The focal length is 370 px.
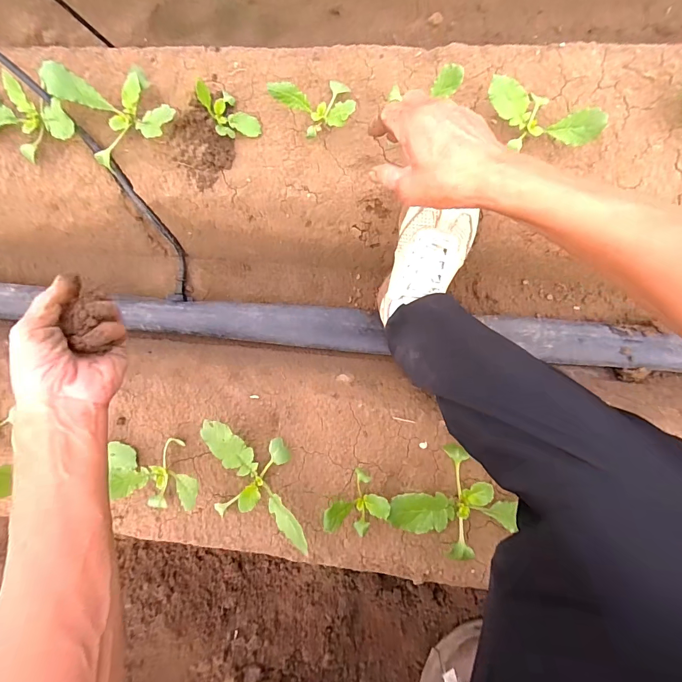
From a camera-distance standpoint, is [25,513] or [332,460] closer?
[25,513]

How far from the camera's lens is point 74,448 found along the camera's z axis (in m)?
0.28

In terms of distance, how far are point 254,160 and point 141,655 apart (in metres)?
0.83

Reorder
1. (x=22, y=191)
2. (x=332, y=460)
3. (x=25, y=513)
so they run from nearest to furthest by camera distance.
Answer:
(x=25, y=513) < (x=332, y=460) < (x=22, y=191)

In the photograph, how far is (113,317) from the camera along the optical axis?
339 millimetres

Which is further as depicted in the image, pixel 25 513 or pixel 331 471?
pixel 331 471

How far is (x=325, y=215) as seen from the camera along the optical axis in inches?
20.94

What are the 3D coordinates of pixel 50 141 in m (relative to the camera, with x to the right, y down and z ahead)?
(-0.425, -0.291, 0.539)

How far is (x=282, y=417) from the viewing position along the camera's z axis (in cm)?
50.2

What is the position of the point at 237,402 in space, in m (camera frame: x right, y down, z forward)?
(-0.143, 0.085, 0.508)

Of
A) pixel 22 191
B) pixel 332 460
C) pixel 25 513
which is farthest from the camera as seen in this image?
pixel 22 191

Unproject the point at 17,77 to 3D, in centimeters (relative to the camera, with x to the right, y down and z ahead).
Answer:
(-43.9, -35.8, 50.0)

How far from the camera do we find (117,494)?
455mm

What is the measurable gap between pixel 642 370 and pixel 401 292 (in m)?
0.40

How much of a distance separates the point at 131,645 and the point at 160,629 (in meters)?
0.07

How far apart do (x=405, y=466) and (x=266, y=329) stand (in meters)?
0.31

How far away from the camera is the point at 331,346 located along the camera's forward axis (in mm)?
619

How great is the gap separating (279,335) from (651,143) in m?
0.56

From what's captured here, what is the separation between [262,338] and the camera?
2.031 ft

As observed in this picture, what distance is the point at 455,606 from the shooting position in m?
0.58

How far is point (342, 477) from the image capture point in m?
0.49

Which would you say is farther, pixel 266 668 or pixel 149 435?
pixel 266 668

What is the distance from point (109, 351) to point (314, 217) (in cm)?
32.6
